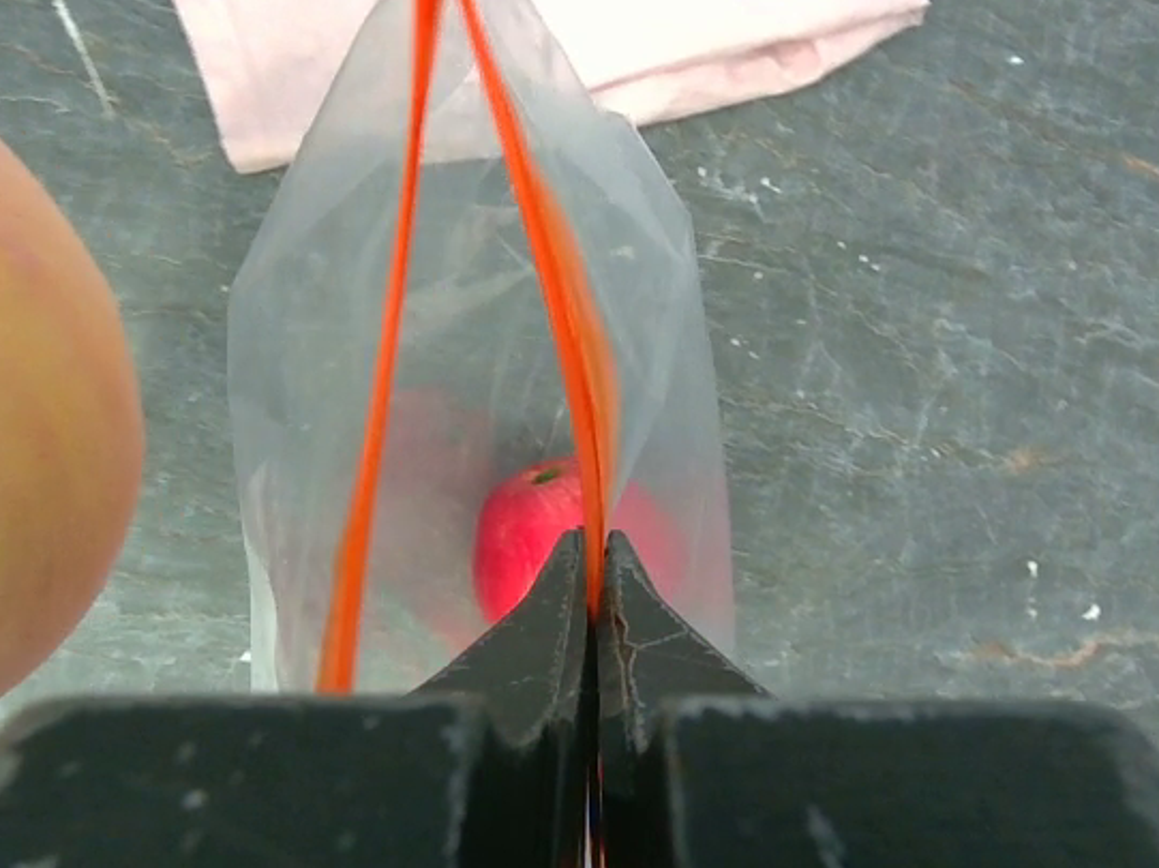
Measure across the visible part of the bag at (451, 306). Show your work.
Real span ≈ 19.9 cm
Edges: (227, 326), (699, 286)
Span in the image = √((699 - 227)² + (326 - 286)²) = 474 px
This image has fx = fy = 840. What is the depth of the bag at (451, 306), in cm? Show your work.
Distance = focal length × real span / span in the image = 840 × 19.9 / 474 = 35.3 cm
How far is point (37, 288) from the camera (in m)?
0.073
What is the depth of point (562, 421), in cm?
36.0
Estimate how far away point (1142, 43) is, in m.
0.431
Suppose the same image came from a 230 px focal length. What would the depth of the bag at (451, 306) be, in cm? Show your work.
Distance = focal length × real span / span in the image = 230 × 19.9 / 474 = 9.7 cm
